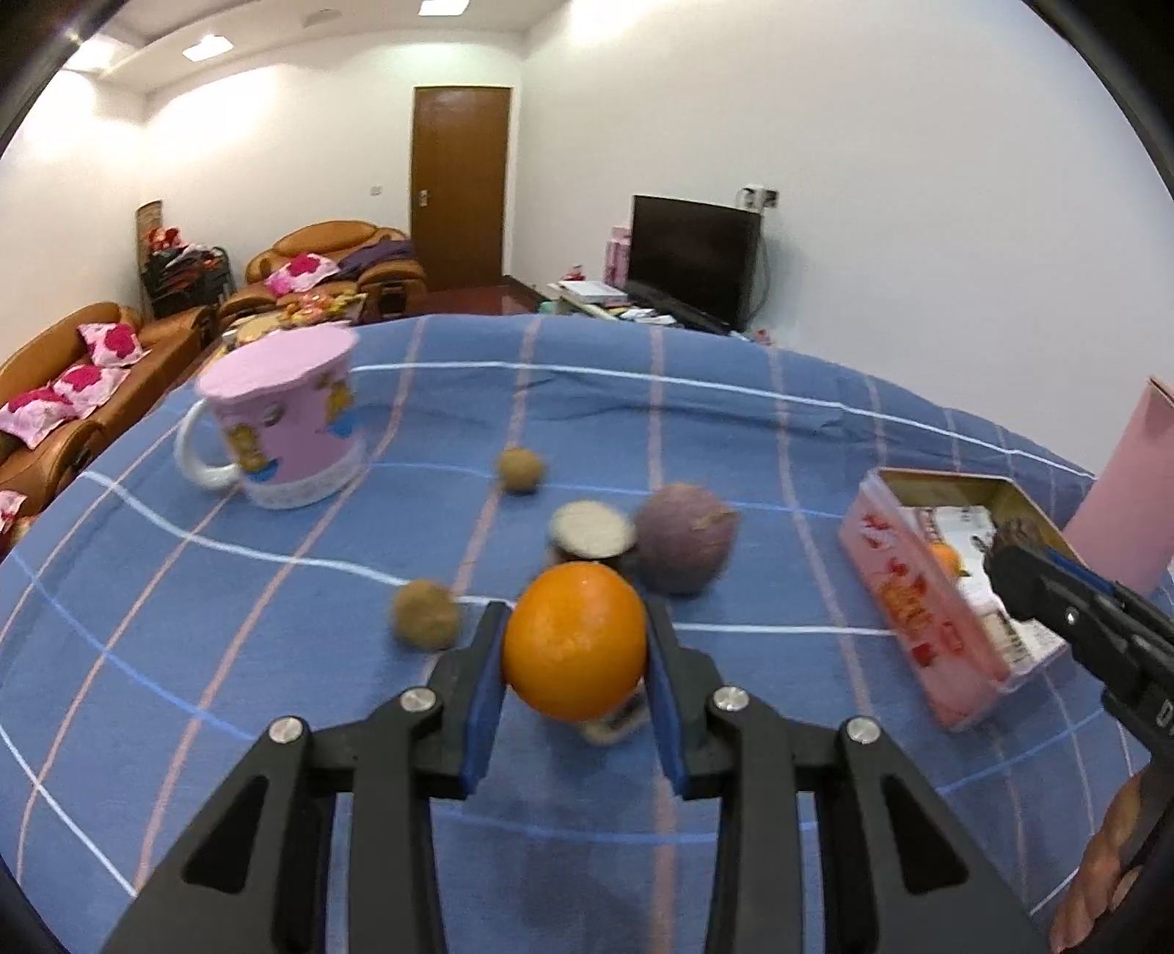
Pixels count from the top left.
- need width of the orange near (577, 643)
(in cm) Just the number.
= 3.3
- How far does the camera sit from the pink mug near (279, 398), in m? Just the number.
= 0.185
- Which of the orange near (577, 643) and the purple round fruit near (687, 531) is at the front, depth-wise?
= orange
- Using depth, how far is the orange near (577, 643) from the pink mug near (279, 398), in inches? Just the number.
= 7.5
